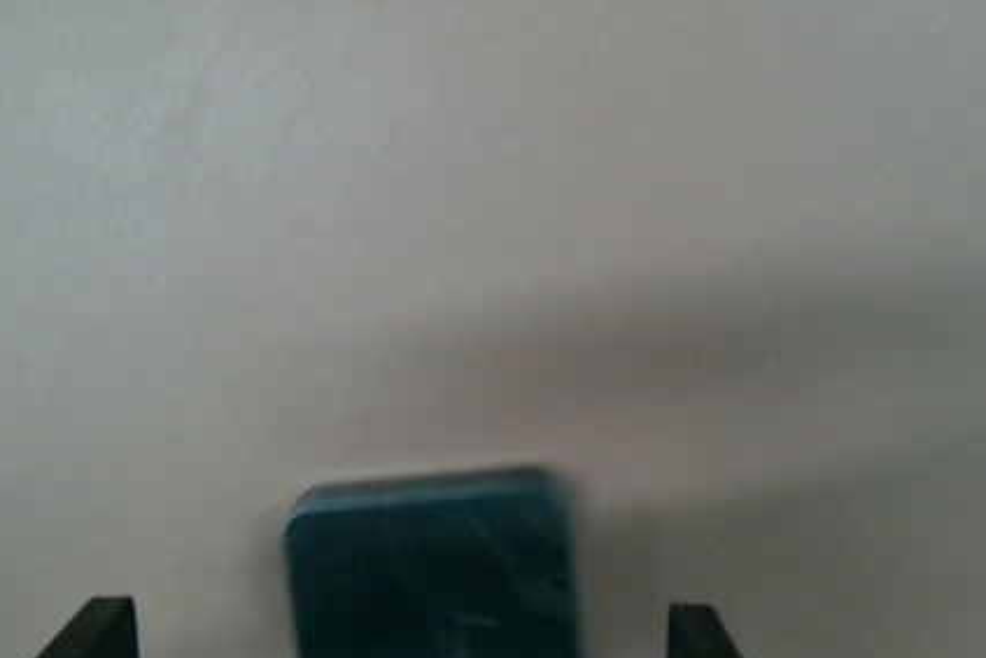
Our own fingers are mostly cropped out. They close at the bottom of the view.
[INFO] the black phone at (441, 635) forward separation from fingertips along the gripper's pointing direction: 57 mm.
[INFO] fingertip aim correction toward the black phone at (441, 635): Right by 4 mm, then down by 31 mm.
